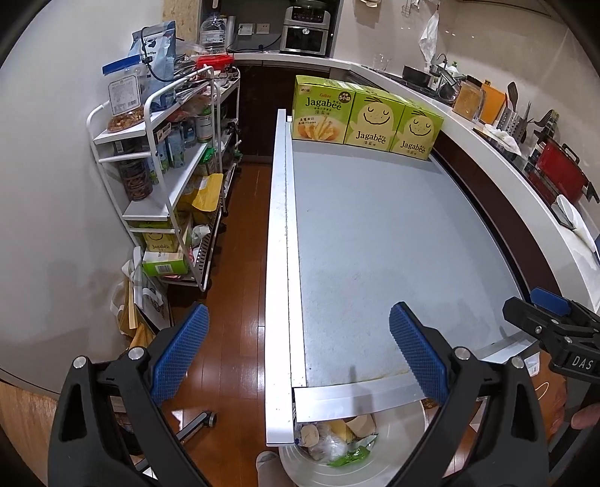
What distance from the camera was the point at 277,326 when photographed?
0.544 ft

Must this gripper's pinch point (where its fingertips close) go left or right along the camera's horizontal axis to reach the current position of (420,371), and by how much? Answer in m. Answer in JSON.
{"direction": "right", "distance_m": 0.049}

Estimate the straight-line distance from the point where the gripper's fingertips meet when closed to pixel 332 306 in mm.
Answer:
80

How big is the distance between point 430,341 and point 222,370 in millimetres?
870

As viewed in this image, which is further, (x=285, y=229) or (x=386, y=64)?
(x=386, y=64)

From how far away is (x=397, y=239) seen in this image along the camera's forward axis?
0.27 meters

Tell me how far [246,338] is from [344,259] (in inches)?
29.46

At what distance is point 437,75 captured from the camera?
671 millimetres

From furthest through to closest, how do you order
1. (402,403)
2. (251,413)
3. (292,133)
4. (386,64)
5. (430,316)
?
(386,64) → (251,413) → (292,133) → (430,316) → (402,403)

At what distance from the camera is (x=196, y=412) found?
2.028 feet

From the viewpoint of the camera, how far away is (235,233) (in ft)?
3.85

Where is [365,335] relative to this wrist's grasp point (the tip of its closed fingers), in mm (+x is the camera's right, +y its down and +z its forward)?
(59, 45, 54)

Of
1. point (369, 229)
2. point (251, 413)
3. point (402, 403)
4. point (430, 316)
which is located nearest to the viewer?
point (402, 403)

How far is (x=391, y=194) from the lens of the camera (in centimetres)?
32.7

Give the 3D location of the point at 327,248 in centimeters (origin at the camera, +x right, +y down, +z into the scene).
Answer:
(3.2, 0.3, 24.4)

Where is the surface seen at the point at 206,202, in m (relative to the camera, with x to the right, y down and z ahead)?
(-0.344, -0.163, 0.816)

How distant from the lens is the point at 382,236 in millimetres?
266

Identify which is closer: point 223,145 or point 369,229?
point 369,229

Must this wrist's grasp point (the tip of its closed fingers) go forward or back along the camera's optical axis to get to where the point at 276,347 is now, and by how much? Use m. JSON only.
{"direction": "forward", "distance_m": 0.025}

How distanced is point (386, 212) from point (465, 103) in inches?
21.81

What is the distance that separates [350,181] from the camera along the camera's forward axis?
335mm

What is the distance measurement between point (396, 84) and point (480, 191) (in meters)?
0.48

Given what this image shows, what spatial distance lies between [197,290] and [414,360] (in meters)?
1.00

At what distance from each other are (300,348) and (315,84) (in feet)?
1.28

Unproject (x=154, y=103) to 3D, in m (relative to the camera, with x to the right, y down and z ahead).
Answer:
(-0.342, -0.338, 0.393)

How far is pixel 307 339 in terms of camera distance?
17.9cm

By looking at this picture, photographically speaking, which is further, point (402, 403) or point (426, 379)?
point (402, 403)
